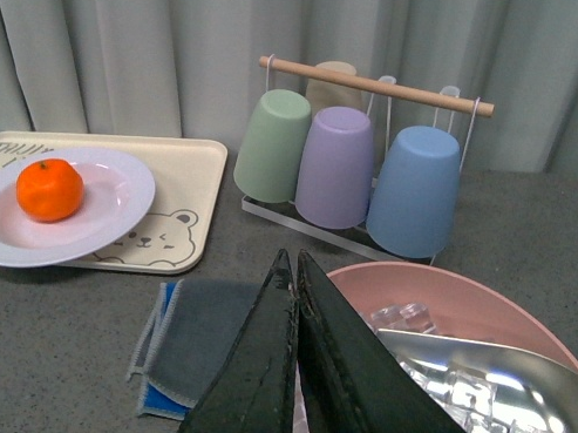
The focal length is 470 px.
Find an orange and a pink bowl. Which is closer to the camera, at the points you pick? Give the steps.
Orange: at (49, 189), depth ≈ 52.8 cm
Pink bowl: at (467, 310), depth ≈ 35.0 cm
Compare the depths: 35.0 < 52.8
Closer: pink bowl
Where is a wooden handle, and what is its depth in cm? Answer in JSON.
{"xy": [407, 93], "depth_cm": 47.2}
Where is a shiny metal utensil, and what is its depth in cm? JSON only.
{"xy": [535, 385], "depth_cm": 28.3}
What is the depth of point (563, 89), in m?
0.603
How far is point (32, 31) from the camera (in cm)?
61.2
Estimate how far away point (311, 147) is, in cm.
45.0
